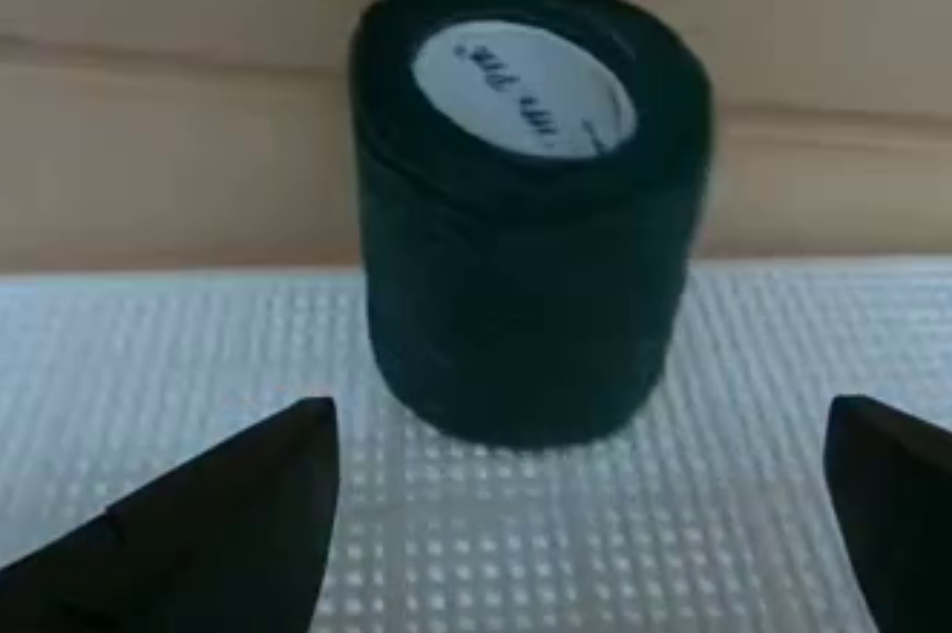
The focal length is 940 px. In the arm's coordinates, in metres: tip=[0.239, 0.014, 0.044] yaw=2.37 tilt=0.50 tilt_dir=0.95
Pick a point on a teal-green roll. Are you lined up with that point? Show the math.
Teal-green roll: at (530, 208)
Going straight down, the gripper lands at: (579, 352)
Gap right in the picture: about -0.006 m
Gap up in the picture: about 0.025 m
Picture right, in the arm's axes = (cos(yaw), sin(yaw)) = (cos(2.37), sin(2.37)) = (-0.717, 0.697)
Picture up, in the arm's axes = (-sin(yaw), cos(yaw)) = (-0.697, -0.717)
Move = gap right * picture right + gap up * picture up = -0.006 * (-0.717, 0.697) + 0.025 * (-0.697, -0.717) = (-0.013, -0.022) m
Goal = tip + move = (0.239, 0.014) + (-0.013, -0.022) = (0.226, -0.008) m
Distance to move = sqrt((-0.013)^2 + (-0.022)^2) = 0.026 m
Lined up (within 0.02 m)? 0.026 >= 0.02, so no
